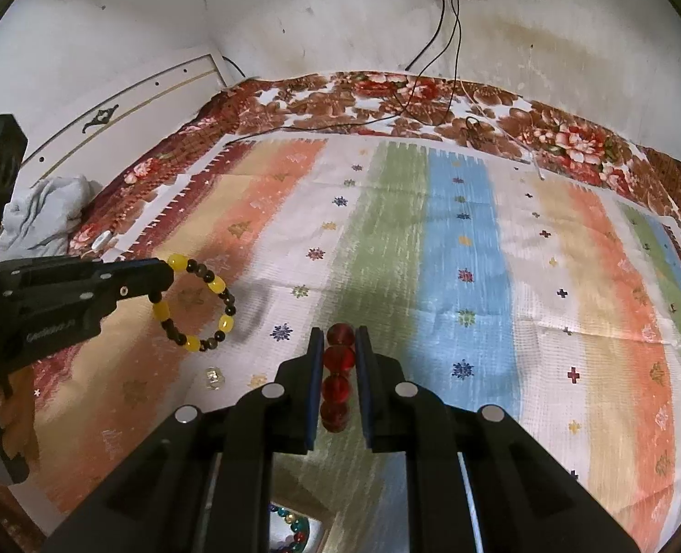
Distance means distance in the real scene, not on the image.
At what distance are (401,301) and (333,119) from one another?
570mm

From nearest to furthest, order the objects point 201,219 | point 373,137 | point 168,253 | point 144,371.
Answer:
point 144,371 < point 168,253 < point 201,219 < point 373,137

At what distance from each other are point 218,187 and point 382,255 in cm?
35.3

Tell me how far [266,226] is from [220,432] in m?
0.366

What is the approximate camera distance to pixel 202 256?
37.1 centimetres

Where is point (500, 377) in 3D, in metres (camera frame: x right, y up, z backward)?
(0.158, -0.101, -0.235)

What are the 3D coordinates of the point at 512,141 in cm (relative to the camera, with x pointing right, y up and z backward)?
(45.0, 35.1, -57.4)

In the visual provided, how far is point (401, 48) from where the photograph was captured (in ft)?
2.292

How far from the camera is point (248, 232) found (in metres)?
0.397

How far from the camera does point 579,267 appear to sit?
31.0 cm

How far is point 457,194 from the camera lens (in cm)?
43.2

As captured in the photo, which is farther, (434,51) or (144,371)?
(434,51)

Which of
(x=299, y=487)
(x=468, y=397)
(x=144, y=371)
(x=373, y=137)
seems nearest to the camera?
(x=299, y=487)

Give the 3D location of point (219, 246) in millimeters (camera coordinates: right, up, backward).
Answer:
(-175, 43, -382)

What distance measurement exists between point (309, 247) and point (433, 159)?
1.086 ft

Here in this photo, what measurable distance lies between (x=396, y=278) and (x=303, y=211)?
183 millimetres

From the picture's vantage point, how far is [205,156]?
1.958ft

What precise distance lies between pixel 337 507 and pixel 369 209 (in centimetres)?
38.2

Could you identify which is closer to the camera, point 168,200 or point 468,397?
point 468,397

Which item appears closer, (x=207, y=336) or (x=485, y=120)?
(x=207, y=336)

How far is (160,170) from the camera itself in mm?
574

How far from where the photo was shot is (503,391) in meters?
0.224

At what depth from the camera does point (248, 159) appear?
556 millimetres
